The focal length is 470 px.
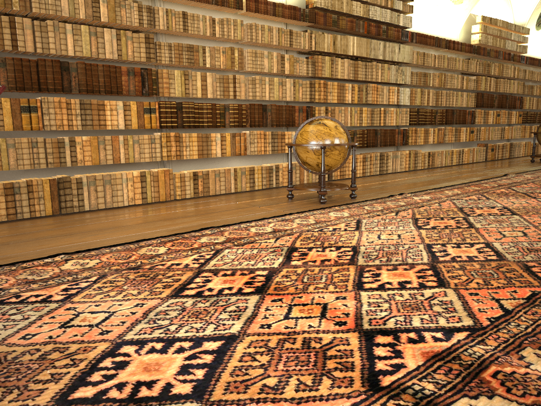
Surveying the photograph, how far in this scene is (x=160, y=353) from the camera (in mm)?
2609

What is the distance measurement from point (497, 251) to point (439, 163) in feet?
32.6

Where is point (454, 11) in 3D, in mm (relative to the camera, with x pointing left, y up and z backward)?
(-5811, 6342, -14827)

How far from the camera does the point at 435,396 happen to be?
2.16 meters

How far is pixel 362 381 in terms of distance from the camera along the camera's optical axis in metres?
2.29

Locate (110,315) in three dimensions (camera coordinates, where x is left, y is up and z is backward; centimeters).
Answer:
(108, -70, -315)

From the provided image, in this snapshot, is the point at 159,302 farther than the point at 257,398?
Yes

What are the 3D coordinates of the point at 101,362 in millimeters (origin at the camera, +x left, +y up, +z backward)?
(911, -809, -2520)

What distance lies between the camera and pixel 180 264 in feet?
14.2

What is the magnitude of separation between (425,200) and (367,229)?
8.37 feet

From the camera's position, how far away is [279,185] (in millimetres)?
9849

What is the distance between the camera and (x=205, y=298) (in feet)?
11.3

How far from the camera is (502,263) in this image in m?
4.21

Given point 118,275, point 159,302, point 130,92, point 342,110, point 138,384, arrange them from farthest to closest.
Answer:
point 342,110 > point 130,92 > point 118,275 > point 159,302 > point 138,384

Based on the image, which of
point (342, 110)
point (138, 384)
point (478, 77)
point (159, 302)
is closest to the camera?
point (138, 384)

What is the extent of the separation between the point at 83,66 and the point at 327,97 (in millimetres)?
5678

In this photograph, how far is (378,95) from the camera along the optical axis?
12.3m

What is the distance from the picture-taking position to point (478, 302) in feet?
10.8

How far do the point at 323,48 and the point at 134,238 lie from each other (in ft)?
23.6

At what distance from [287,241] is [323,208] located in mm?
2156

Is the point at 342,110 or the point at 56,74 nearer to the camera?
the point at 56,74

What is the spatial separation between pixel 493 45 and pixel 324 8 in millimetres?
8516

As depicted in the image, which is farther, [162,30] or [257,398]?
[162,30]
